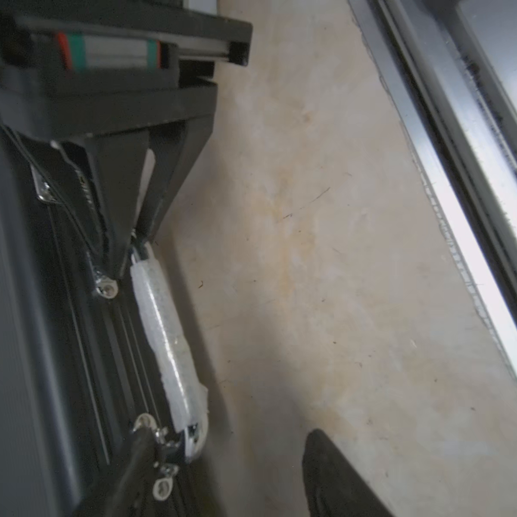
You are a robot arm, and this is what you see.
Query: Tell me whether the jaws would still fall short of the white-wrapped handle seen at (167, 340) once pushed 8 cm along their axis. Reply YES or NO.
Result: NO
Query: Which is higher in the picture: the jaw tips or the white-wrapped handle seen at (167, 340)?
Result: the white-wrapped handle seen at (167, 340)
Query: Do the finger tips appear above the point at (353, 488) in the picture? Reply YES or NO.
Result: YES
